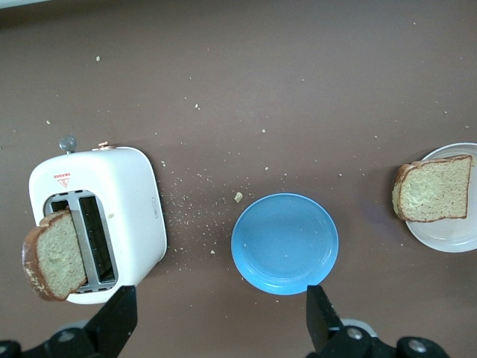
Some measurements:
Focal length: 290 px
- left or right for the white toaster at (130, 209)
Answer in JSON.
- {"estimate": "left"}
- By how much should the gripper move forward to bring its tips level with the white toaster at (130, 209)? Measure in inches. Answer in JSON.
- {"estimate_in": 10.3}
